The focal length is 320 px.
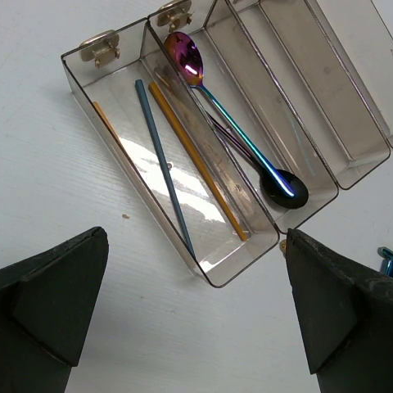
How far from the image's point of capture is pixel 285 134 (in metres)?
0.359

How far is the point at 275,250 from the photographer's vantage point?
1.150 ft

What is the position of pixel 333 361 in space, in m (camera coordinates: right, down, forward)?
(0.040, 0.048, 0.091)

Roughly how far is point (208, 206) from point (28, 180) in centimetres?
17.2

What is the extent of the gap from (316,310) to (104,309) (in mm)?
245

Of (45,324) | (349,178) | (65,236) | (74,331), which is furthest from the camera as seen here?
(349,178)

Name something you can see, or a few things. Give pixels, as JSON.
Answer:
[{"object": "tray", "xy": [229, 282]}]

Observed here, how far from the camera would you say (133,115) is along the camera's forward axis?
32.5cm

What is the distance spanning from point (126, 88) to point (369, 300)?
307 millimetres

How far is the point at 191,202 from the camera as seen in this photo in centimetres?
33.2

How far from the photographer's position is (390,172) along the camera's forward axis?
0.400 m

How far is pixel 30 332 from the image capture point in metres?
0.086

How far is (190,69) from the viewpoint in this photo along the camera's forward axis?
0.324 m

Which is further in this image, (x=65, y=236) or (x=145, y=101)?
(x=145, y=101)

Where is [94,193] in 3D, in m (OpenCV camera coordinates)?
(-0.097, -0.004, 0.310)

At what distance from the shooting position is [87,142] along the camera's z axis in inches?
12.32

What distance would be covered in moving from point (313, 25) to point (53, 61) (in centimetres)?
30.3

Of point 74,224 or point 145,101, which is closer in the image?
point 74,224
